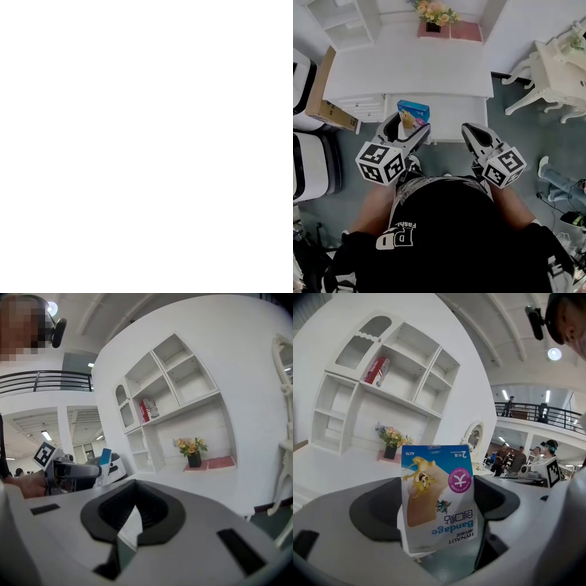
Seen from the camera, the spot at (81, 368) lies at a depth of 6.2 ft.
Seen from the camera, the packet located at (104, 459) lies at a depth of 0.6 ft.
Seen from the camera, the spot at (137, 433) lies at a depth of 3.7 ft.
